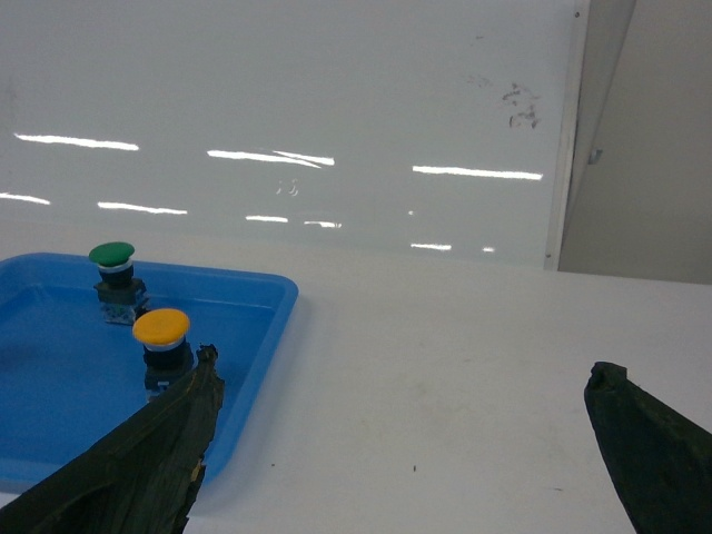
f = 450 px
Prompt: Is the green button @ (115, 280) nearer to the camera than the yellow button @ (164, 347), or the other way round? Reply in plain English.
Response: The nearer to the camera, of the yellow button @ (164, 347) and the green button @ (115, 280), is the yellow button.

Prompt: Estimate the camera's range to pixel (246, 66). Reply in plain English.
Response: The depth of pixel (246, 66) is 23.7 in.

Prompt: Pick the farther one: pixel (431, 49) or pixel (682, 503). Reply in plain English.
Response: Of pixel (431, 49) and pixel (682, 503), the more remote from the camera is pixel (431, 49).

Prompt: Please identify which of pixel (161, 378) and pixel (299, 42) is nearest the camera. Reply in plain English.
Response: Of pixel (161, 378) and pixel (299, 42), the one in front from the camera's view is pixel (161, 378).

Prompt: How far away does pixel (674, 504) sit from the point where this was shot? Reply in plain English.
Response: From where the picture was taken, pixel (674, 504) is about 2.9 in away.

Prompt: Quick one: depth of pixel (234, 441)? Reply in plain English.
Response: The range from the camera to pixel (234, 441) is 11.7 in.

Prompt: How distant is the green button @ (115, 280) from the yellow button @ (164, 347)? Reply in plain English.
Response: The distance from the yellow button @ (164, 347) to the green button @ (115, 280) is 5.3 in.

